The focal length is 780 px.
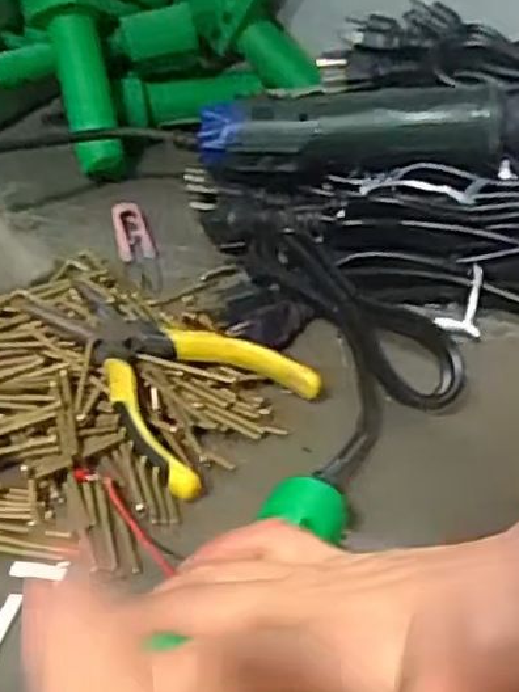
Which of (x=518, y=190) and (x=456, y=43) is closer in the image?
(x=518, y=190)

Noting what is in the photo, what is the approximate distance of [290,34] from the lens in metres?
0.692

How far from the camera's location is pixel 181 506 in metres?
0.336

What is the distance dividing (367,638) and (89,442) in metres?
0.210

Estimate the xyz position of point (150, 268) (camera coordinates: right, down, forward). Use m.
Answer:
(-0.069, -0.044, 0.529)

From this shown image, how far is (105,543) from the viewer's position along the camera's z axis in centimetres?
31.9

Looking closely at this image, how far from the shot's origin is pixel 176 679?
0.616 feet

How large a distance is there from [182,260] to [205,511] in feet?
0.754

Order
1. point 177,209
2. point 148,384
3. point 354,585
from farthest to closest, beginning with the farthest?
point 177,209
point 148,384
point 354,585

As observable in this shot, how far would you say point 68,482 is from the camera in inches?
13.57

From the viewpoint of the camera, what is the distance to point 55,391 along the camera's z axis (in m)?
0.385

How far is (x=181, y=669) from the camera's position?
0.190m

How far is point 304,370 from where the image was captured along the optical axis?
15.35 inches

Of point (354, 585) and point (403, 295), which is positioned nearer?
point (354, 585)

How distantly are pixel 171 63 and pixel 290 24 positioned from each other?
10.1 cm

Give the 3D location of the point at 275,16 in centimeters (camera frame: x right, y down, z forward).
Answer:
(1.5, -24.5, 67.8)

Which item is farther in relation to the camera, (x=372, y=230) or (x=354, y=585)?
(x=372, y=230)

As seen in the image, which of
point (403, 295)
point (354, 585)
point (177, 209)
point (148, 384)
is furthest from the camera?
point (177, 209)

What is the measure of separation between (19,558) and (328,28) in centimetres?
52.0

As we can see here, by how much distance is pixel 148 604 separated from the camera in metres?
0.229

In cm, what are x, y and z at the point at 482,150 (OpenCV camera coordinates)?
(14.2, -11.7, 52.4)

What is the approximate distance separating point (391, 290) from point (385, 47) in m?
0.233

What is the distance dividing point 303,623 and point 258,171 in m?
0.398
